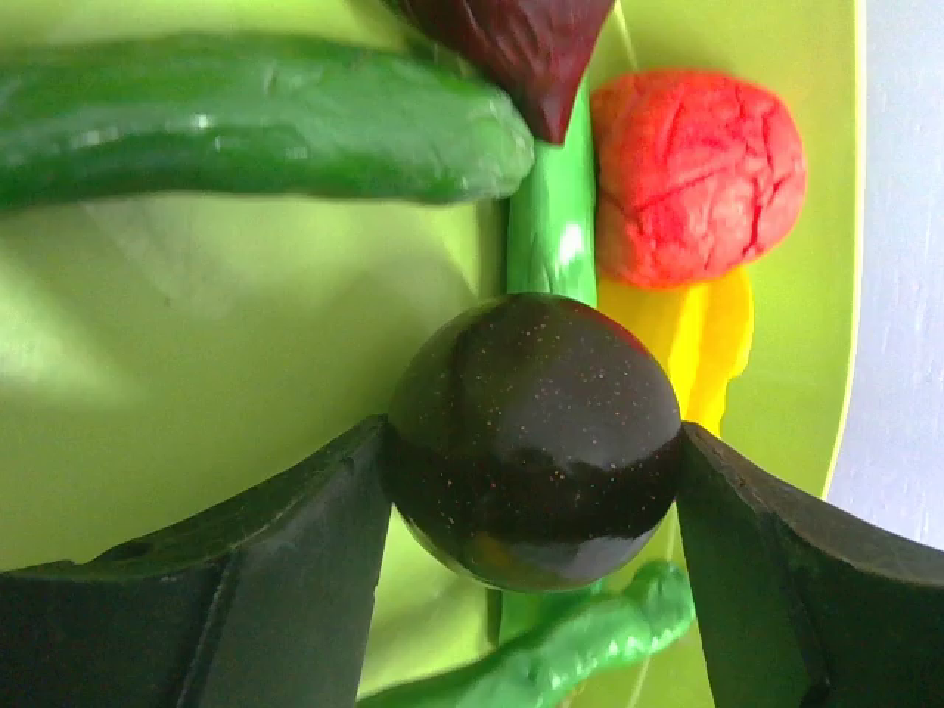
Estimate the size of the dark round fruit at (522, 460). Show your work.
True size ≈ 6.0 cm
Edge pixels: (449, 567), (617, 323)
Size in pixels = √((617 - 449)² + (567 - 323)²) = 296 px
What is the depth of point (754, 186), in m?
0.166
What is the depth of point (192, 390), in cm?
11.8
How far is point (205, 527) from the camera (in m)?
0.083
